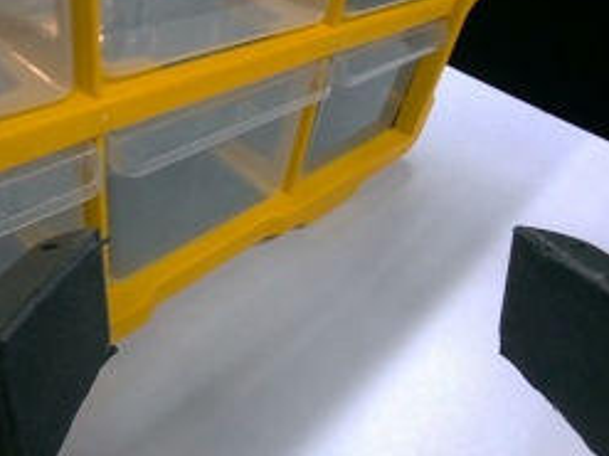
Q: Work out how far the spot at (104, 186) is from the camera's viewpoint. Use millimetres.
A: 186 millimetres or so.
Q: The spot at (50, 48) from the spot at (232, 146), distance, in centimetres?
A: I'd say 10.7 centimetres.
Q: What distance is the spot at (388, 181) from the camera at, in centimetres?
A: Roughly 37.3 centimetres.
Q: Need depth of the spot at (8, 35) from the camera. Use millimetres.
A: 129 millimetres or so.
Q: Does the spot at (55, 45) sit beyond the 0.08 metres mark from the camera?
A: Yes.
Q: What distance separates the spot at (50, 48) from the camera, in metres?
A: Approximately 0.139 metres.
